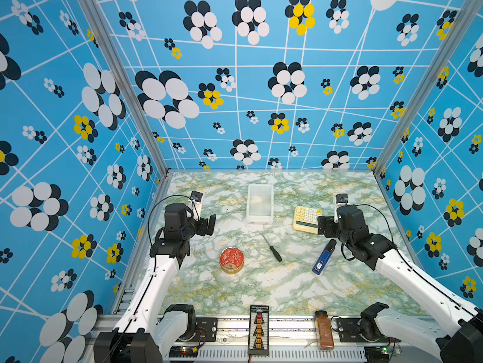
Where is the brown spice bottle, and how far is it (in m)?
(324, 332), 0.709 m
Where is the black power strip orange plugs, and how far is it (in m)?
(258, 344), 0.705 m
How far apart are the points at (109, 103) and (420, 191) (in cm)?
128.4
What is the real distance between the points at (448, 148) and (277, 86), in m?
0.679
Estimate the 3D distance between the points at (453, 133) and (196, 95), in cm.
98.4
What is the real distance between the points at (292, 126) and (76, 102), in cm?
81.7
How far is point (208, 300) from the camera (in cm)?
81.5
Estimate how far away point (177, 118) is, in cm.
102.1
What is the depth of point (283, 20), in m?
0.752
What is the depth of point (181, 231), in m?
0.611
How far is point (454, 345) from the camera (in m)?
0.407
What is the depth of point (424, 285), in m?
0.463
